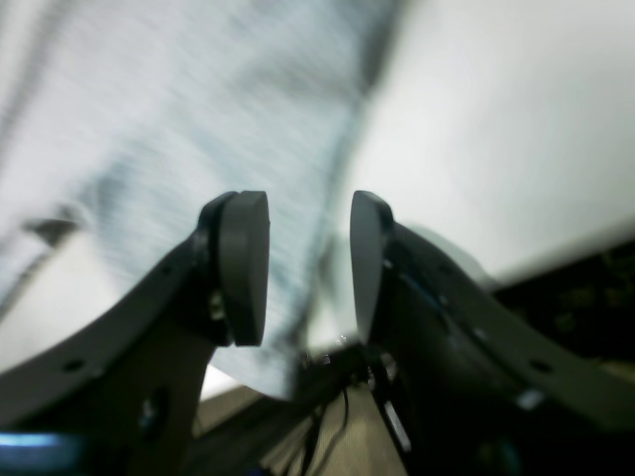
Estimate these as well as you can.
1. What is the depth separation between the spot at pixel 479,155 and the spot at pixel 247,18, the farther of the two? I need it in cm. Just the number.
5
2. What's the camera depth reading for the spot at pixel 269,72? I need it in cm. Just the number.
17
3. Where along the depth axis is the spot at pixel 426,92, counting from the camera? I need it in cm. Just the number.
14
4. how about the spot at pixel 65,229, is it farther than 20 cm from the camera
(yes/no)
yes
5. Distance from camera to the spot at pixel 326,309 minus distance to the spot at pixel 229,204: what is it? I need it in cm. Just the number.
6
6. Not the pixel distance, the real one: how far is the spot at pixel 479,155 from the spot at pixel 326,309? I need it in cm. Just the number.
9
